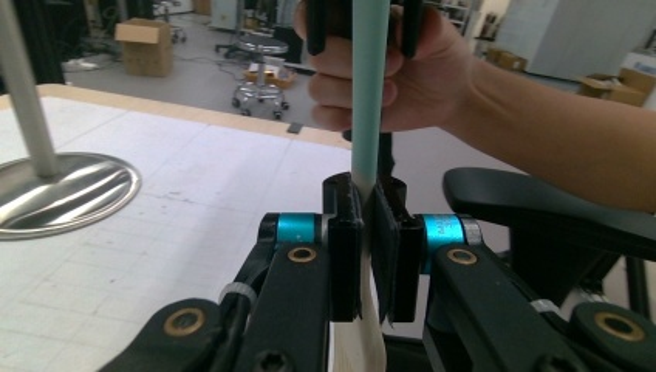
Tell me the distance from the viewpoint to the point at 167,197.
34cm
Using depth, how far is the pale blade at 358,341 from the green handle at 365,93?
7cm
Kindly provide the distance between the point at 229,106 and the point at 124,154.
202cm
In terms of depth, which comes first from the camera: the point at 229,106 or the pale blade at 358,341?
the pale blade at 358,341
Please report the distance between the lens and the green handle at 365,93.
8cm
How far is the point at 279,171 from me, looking through this camera?
42cm
Give the depth of the point at 376,42 relative to the camera.
7cm
